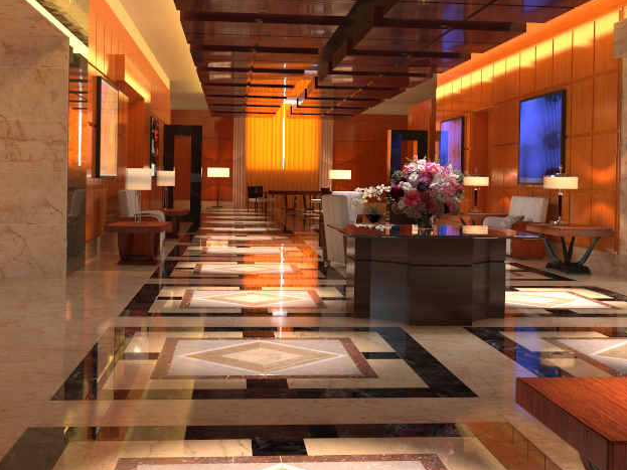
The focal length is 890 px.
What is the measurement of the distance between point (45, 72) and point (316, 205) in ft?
81.9

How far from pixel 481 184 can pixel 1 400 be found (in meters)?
12.2

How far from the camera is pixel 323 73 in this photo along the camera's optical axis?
18.8 metres

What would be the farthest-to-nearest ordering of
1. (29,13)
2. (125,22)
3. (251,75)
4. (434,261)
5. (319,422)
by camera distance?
(251,75), (125,22), (29,13), (434,261), (319,422)

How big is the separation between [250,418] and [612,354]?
2.95 metres

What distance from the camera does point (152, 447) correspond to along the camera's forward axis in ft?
12.9

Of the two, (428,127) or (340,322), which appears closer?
(340,322)

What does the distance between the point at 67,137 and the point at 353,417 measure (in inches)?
266

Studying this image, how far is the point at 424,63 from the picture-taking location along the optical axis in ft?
52.3

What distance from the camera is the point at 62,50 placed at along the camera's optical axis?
10105 mm

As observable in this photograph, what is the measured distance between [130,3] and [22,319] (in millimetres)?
9436

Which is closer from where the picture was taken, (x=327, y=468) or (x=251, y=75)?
(x=327, y=468)

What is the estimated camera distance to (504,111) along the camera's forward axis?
16281 millimetres

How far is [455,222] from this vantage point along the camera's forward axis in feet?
65.8

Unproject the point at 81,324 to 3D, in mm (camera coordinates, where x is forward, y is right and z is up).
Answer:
(7070, -1827, -701)

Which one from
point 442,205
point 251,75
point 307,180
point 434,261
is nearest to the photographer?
point 434,261

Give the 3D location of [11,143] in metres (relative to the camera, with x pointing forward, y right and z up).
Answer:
(10.12, -3.43, 1.04)

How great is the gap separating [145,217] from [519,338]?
7.27m

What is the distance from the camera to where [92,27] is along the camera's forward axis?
12.0m

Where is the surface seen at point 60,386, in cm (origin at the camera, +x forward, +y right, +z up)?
(501, -140, -84)

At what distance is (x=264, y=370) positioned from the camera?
5500 mm

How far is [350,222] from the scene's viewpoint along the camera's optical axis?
12386 millimetres

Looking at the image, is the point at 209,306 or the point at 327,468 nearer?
the point at 327,468
